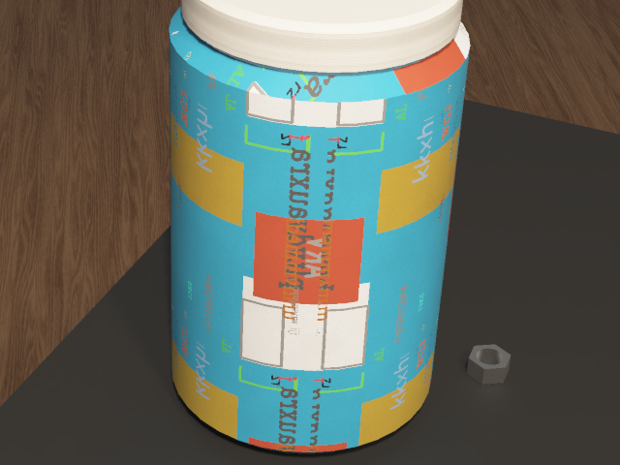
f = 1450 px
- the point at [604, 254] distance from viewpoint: 0.557 meters.
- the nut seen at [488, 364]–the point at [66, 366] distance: 0.141 meters.
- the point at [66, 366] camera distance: 0.484 meters.
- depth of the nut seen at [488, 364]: 0.485 meters.
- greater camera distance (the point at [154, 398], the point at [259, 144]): The point at [154, 398].
